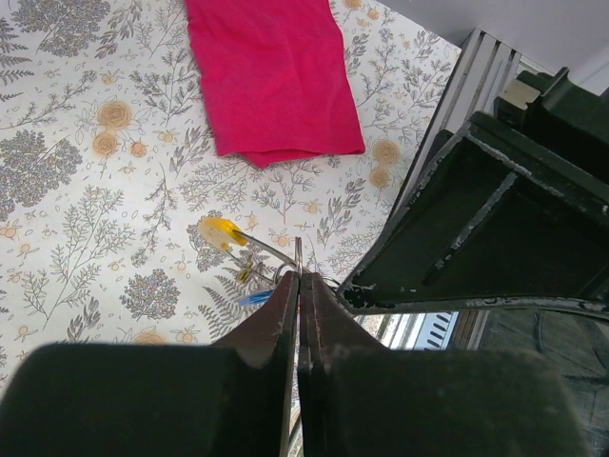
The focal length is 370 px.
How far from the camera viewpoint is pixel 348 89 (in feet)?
1.692

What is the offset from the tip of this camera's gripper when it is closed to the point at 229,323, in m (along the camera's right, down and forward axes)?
(-0.084, 0.084, 0.273)

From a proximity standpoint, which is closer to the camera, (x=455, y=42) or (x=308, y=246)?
(x=308, y=246)

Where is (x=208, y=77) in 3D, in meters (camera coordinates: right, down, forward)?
(-0.126, -0.201, 0.474)

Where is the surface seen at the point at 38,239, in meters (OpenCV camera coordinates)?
(-0.298, 0.007, 0.407)

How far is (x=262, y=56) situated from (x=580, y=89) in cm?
44.4

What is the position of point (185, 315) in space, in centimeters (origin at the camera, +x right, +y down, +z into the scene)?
(-13.7, 9.2, 41.5)

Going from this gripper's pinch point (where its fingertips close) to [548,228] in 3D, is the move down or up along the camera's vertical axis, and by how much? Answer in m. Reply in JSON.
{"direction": "up", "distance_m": 0.020}

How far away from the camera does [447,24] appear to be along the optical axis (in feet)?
2.024

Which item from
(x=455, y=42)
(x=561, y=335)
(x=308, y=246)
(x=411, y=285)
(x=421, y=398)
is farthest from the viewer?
(x=561, y=335)

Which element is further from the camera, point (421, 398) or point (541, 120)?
point (541, 120)

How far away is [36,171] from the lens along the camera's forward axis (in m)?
0.424

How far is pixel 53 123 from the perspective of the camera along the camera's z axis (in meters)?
0.441

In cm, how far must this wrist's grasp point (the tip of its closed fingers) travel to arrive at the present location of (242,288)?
29.8

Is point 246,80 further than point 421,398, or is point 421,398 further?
point 246,80

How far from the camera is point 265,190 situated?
46.9 centimetres

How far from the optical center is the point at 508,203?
125 millimetres

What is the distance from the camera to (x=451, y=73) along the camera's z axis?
575mm

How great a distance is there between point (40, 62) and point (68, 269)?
268mm

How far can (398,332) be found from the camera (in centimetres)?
45.6

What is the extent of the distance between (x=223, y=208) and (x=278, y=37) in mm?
244

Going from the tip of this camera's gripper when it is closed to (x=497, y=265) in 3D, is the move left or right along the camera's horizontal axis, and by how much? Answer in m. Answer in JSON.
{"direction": "right", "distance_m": 0.069}

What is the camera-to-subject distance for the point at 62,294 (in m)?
0.397

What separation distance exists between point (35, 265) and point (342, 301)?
399 mm

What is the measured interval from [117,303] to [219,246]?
0.126 meters

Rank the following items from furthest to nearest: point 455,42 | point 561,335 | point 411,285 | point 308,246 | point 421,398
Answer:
point 561,335
point 455,42
point 308,246
point 411,285
point 421,398

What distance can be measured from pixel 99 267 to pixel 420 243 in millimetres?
389
